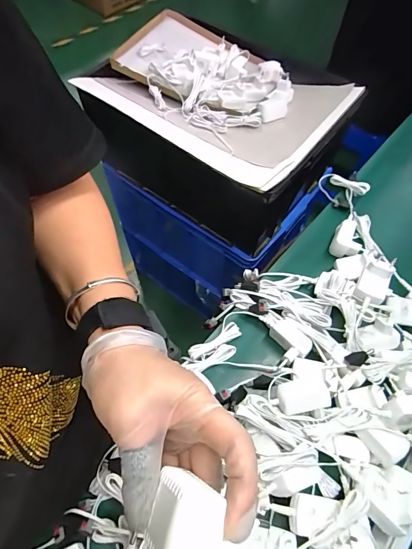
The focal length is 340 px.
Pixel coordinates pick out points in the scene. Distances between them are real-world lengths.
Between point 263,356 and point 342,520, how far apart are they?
8.83 inches

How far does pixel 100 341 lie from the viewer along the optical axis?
0.764 feet

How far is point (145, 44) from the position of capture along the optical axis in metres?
0.86

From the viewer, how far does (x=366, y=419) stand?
0.40 m

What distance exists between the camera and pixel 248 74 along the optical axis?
83.3cm

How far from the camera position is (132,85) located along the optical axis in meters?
0.83

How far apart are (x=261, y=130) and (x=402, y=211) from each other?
0.34 meters

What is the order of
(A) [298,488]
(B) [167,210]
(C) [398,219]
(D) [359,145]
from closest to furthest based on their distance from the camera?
(A) [298,488] < (C) [398,219] < (B) [167,210] < (D) [359,145]

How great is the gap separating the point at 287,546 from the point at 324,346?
23.1 centimetres

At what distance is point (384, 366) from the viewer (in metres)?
0.45

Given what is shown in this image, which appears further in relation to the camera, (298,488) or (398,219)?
(398,219)

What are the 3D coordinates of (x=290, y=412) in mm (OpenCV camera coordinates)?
(102, 166, 413)

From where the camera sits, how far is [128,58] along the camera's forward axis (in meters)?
0.84

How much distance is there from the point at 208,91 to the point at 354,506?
78.1 cm

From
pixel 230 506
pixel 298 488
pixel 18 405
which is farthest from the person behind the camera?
pixel 298 488

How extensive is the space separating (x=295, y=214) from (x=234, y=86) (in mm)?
359

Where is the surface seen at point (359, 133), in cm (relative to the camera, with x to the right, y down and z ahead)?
(56.7, -51.9, 126.7)

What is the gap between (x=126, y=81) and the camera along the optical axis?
845 mm

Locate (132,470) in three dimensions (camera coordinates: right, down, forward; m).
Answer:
(-0.043, 0.115, 0.201)

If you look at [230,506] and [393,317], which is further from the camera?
[393,317]

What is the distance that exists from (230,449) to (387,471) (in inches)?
12.43

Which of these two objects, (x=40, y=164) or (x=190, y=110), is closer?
(x=40, y=164)

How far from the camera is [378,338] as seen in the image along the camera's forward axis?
0.49 meters
